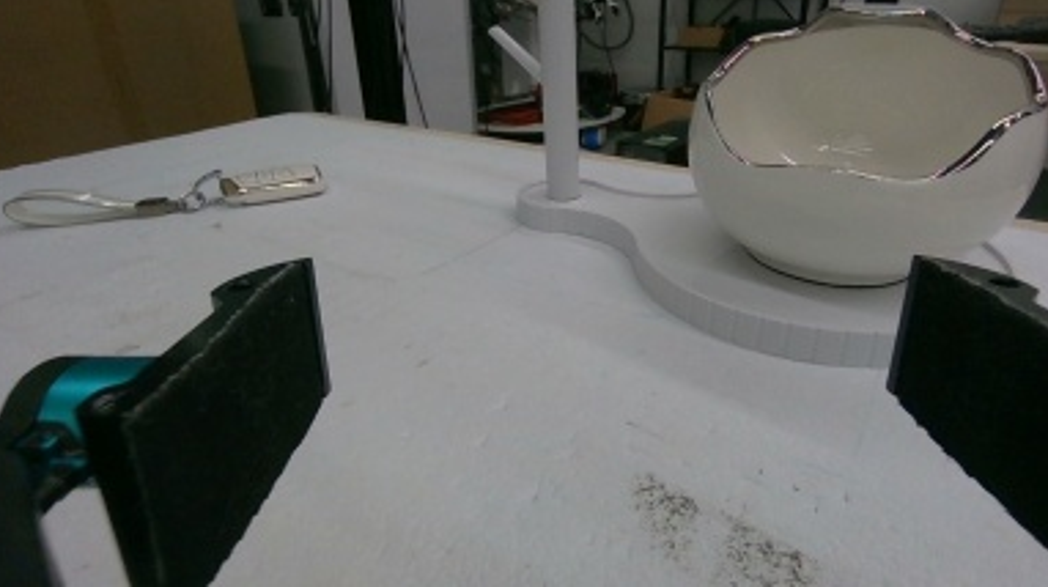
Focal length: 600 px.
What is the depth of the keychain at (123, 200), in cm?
40.9
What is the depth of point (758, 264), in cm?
26.7
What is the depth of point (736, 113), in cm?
28.7
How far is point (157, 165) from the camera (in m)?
0.515
